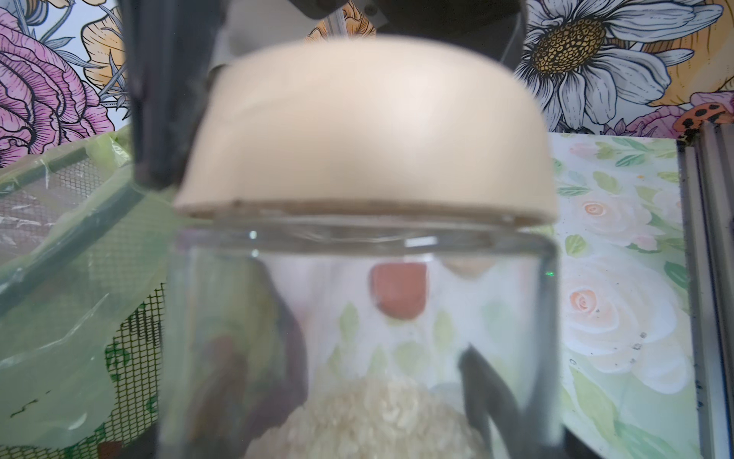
1. At what distance from the camera does the spot at pixel (619, 336) appear?
Approx. 10.2in
2. At what distance from the camera does the spot at pixel (600, 367) appear?
Approx. 9.7in
3. At what distance from the camera does the spot at pixel (663, 434) appear?
Approx. 8.2in
4. At what distance from the camera does the spot at pixel (557, 61) appear?
Approx. 19.1in
5. At what distance from the camera does the spot at pixel (88, 28) appear?
Approx. 14.7in
